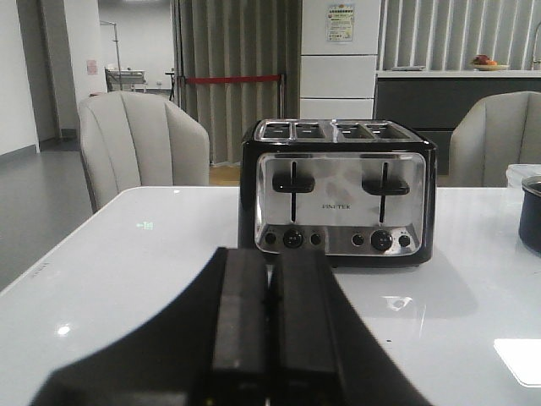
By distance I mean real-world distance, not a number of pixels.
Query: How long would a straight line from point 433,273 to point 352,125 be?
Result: Point 352,125 lies at a distance from point 433,273 of about 0.261 m.
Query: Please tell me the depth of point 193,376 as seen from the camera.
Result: The distance between the lens and point 193,376 is 0.063 m.
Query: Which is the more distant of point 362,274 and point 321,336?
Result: Checking point 362,274 against point 321,336, the farther from the camera turns out to be point 362,274.
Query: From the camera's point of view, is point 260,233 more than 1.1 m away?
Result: No.
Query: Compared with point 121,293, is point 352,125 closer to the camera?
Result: No.
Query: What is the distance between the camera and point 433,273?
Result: In camera coordinates, point 433,273 has a depth of 0.560 m.
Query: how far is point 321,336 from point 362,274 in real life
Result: Measured point to point, point 362,274 and point 321,336 are 0.501 m apart.
